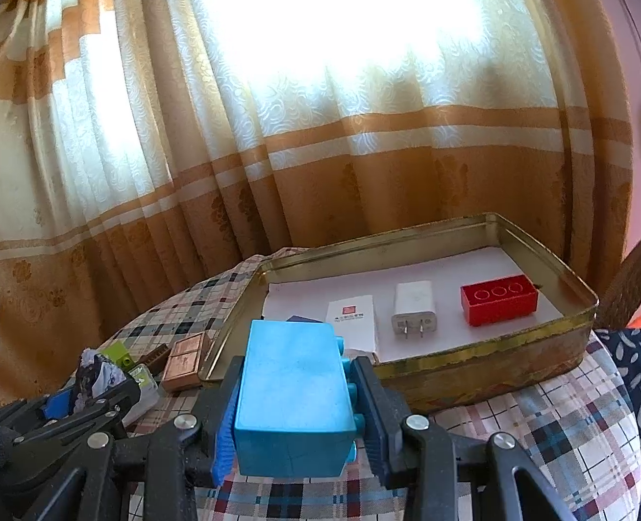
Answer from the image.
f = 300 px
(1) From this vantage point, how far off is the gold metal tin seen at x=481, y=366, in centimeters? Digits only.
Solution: 15.1
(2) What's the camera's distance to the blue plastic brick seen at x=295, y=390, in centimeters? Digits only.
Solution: 9.6
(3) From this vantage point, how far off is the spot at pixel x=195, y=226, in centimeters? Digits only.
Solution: 65.9
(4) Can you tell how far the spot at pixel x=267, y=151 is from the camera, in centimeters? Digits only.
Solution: 52.9
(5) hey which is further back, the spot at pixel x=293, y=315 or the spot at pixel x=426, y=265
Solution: spot at pixel x=426, y=265
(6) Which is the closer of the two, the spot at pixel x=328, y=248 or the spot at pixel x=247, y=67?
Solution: spot at pixel x=328, y=248
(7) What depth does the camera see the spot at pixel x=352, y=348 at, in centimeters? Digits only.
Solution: 20.4
